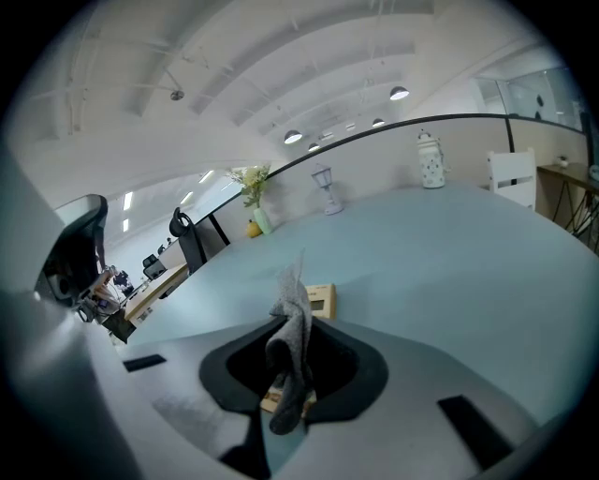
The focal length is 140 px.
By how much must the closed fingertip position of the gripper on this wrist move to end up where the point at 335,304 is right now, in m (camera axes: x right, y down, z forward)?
(0.052, 0.020, 0.058)

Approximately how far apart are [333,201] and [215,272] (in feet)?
1.70

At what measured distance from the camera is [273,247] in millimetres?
454

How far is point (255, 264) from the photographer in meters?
0.39

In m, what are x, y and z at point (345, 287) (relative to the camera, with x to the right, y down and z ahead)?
(0.065, 0.059, 0.186)

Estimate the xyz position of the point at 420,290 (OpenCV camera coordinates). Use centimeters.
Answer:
(13.9, 5.1, 12.8)

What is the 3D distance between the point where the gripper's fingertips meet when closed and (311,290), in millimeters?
80

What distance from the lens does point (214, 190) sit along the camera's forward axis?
4808 mm

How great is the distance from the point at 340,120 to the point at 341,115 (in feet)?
0.59

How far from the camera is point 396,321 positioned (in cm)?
11.4

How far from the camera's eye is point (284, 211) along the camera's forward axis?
0.70m

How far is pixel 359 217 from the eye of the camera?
388mm

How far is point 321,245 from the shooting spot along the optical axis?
330mm

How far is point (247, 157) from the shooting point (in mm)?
3530

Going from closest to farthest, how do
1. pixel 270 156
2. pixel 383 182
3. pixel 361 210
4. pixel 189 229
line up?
pixel 361 210, pixel 383 182, pixel 189 229, pixel 270 156

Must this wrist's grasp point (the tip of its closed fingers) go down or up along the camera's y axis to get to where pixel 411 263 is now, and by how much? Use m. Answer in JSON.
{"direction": "up", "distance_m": 0.027}

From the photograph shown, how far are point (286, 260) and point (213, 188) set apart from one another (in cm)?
593.9

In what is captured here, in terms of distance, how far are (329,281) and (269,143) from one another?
18.732 ft

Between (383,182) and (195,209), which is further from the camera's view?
(195,209)

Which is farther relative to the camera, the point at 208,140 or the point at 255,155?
the point at 255,155

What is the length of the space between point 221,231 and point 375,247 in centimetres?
95.3

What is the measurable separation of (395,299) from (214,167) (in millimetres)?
3697

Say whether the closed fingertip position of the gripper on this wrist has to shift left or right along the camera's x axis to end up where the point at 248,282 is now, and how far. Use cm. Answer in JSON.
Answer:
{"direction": "left", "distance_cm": 10.9}

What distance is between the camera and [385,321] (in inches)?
4.74

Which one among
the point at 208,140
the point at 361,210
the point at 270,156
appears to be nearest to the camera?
the point at 361,210

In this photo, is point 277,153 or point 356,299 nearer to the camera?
point 356,299

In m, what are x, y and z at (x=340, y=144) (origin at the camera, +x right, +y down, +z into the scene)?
(0.165, -0.398, 0.481)
